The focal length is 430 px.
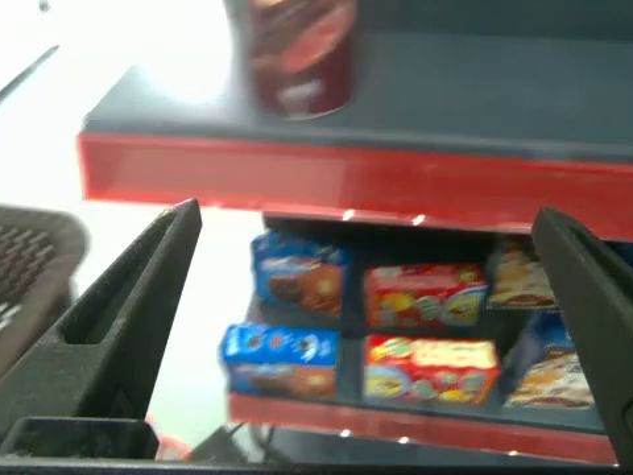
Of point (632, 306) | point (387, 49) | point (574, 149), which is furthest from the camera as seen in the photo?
point (387, 49)

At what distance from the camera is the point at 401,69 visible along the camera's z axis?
0.864 ft

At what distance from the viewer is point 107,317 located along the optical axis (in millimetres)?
89

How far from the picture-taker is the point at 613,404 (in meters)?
0.089

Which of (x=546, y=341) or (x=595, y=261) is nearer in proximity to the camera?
(x=595, y=261)

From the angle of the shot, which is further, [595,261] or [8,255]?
[8,255]

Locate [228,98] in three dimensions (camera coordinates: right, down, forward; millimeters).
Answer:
(-49, -79, 246)

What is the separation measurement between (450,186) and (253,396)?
0.389 meters

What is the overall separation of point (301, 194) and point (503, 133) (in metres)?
0.108

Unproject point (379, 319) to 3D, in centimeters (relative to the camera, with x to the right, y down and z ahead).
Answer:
(8.1, 10.6, 54.8)

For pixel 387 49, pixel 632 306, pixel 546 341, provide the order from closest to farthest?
pixel 632 306 → pixel 387 49 → pixel 546 341

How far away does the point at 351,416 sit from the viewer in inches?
19.77

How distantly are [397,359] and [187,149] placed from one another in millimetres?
319

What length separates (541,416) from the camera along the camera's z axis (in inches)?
18.77

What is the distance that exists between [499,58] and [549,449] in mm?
442

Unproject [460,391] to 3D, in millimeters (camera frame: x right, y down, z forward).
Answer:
(160, 170, 467)

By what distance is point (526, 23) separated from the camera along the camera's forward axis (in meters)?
0.306

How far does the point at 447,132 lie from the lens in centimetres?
21.6

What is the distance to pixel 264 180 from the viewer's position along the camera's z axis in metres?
0.229

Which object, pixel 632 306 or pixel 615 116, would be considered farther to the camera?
pixel 615 116

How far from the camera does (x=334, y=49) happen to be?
209mm

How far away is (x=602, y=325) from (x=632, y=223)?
0.156m
